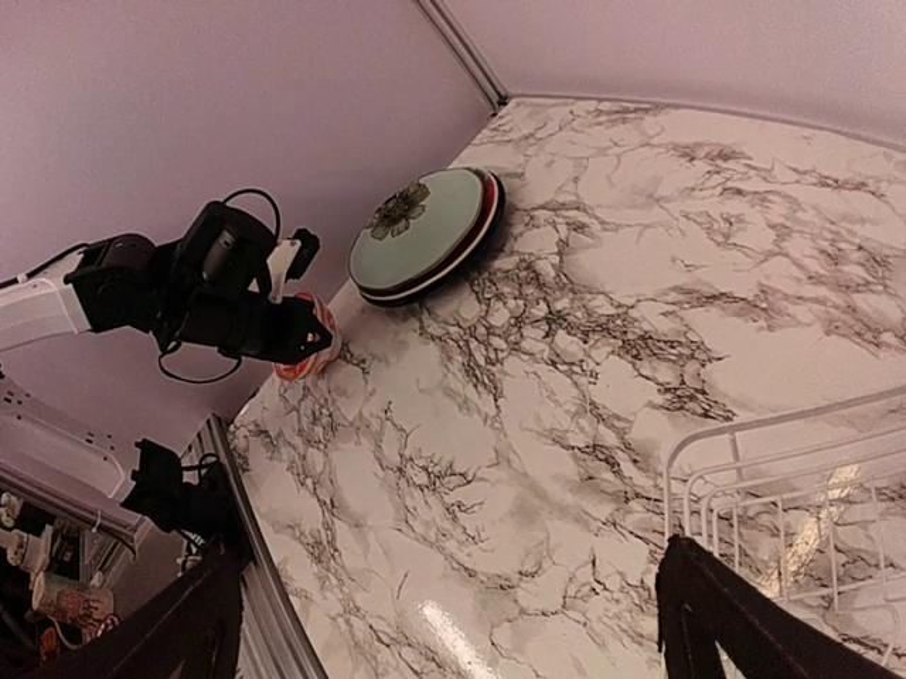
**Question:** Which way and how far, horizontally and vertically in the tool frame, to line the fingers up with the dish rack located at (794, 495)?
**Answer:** 22.4 centimetres right / 11.0 centimetres down.

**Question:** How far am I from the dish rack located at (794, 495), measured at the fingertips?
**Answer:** 27.3 centimetres.

